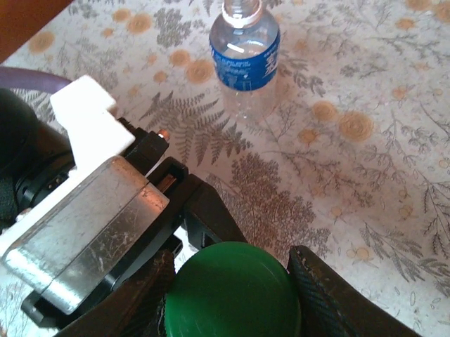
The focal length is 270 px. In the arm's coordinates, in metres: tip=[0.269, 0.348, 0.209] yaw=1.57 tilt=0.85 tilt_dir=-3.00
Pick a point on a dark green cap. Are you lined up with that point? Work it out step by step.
Dark green cap: pixel (232, 291)
Spot straight below the gripper: (231, 262)
Error right in the picture: about 0.002 m
Error up in the picture: about -0.008 m
Picture right, in the arm's axes = (cos(yaw), sin(yaw)) = (cos(1.57), sin(1.57)) = (0.001, 1.000)
Picture up, in the arm's axes = (-sin(yaw), cos(yaw)) = (-1.000, 0.001)
Move = error right * picture right + error up * picture up = 0.002 * (0.001, 1.000) + (-0.008) * (-1.000, 0.001) = (0.008, 0.002) m
Target = tip + move = (0.269, 0.348) + (0.008, 0.002) = (0.277, 0.350) m
Length of the move = sqrt(0.008^2 + 0.002^2) = 0.008 m
Lined up (within 0.02 m)? 0.008 < 0.02, so yes
